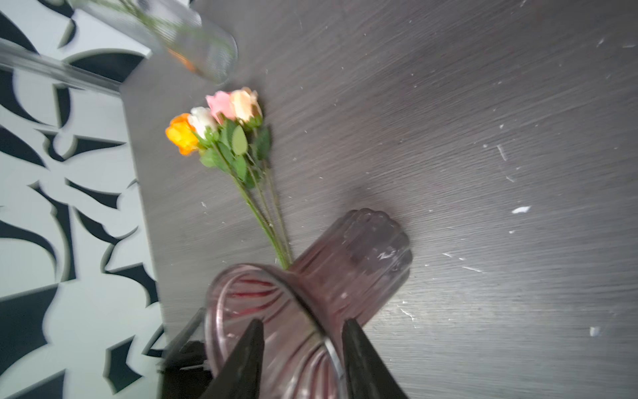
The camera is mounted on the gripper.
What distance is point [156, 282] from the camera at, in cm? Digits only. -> 57.9
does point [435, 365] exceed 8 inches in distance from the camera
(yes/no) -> Yes.
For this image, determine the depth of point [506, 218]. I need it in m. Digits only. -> 0.231
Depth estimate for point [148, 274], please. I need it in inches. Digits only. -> 24.9
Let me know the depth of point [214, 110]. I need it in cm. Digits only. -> 37.6
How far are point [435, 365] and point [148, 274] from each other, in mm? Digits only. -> 703
